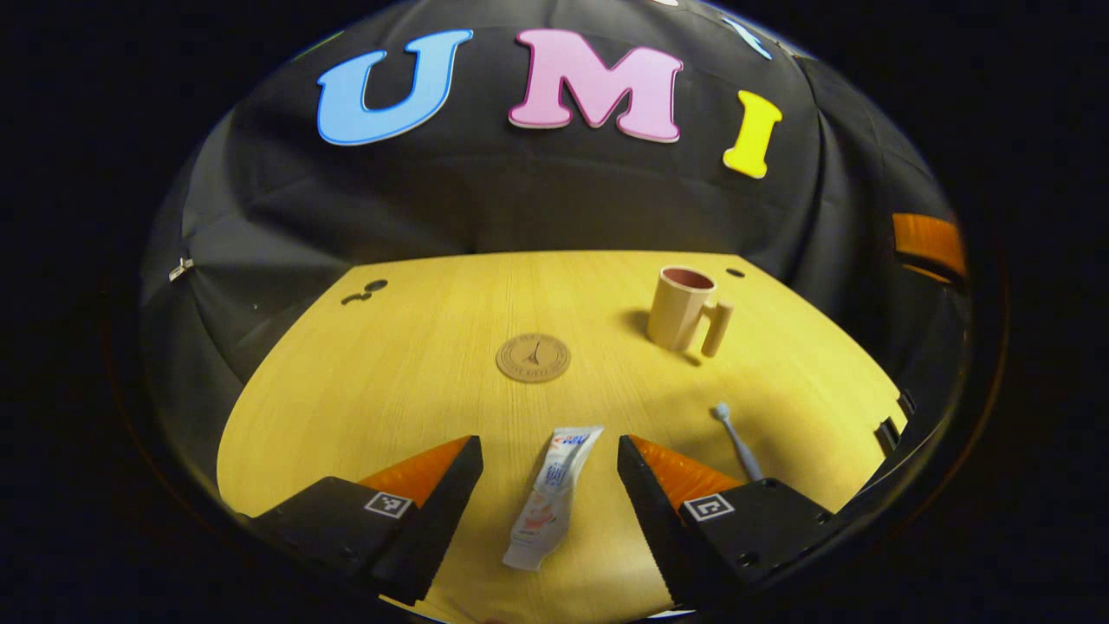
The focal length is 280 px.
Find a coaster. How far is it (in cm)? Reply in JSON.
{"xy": [533, 356], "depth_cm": 34.2}
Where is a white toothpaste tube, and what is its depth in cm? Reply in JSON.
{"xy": [560, 479], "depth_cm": 18.1}
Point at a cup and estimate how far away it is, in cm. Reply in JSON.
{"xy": [683, 289], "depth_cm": 30.1}
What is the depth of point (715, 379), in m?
0.307
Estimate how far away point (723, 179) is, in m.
0.520
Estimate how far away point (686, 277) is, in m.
0.354
